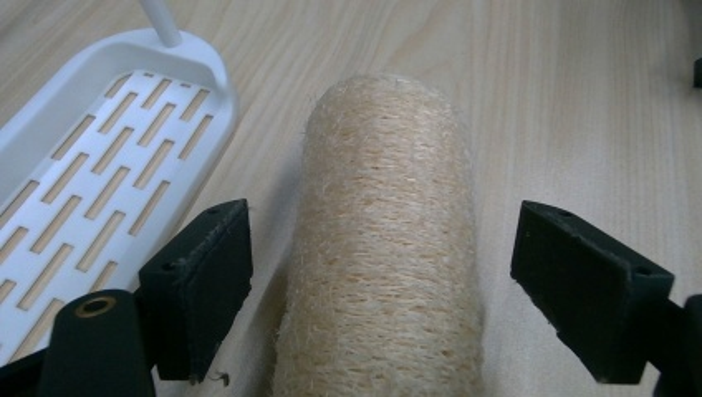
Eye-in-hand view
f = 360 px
In camera coordinates, the white slotted rack at <106, 156> has a depth of 13.6 cm.
In camera coordinates, the point at <620, 121> has a depth of 14.8 cm.
In camera coordinates, the point at <259, 315> has a depth of 11.2 cm.
In camera coordinates, the point at <224, 43> has a depth of 16.5 cm.
In camera coordinates, the point at <572, 53> has a depth of 16.6 cm.
